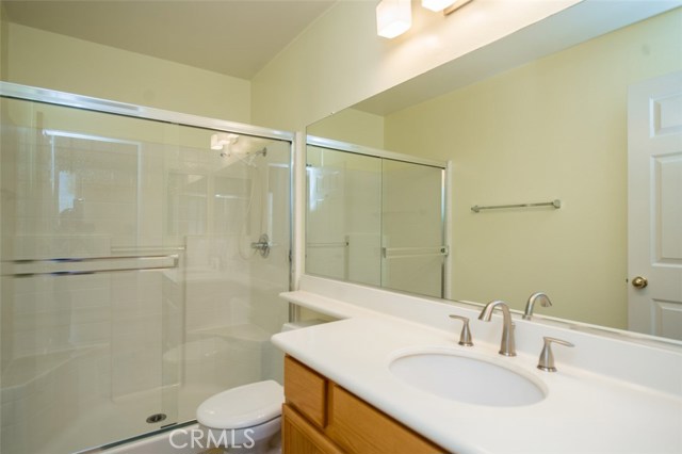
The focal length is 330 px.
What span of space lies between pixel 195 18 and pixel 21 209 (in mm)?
1473

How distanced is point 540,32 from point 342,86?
1021mm

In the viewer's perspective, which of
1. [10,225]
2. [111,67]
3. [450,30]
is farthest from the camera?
[111,67]

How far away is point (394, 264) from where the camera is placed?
153 centimetres

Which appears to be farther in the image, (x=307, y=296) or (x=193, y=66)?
(x=193, y=66)

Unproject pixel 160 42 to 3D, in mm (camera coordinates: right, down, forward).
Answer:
(-1299, -1330, 2348)

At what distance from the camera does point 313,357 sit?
0.93 meters

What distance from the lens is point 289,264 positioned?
220cm

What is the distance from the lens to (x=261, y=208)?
227cm

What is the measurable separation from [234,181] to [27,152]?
106cm

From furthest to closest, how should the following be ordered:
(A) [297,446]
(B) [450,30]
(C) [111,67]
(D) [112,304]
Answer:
(C) [111,67]
(D) [112,304]
(B) [450,30]
(A) [297,446]

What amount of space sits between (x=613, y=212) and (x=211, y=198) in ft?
6.68

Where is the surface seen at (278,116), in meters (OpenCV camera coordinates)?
(-0.47, -0.83, 2.46)

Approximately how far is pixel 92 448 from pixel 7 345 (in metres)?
0.67

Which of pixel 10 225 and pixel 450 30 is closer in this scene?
pixel 450 30

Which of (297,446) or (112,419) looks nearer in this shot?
(297,446)

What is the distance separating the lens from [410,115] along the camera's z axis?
1447 mm

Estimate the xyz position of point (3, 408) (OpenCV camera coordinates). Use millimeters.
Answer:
(-1636, 882, 1584)

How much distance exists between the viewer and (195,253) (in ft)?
6.93

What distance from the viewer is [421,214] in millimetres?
1432

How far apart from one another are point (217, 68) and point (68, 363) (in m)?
2.37

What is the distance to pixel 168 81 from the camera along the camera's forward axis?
8.73ft

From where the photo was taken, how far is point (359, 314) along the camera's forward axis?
4.78 ft
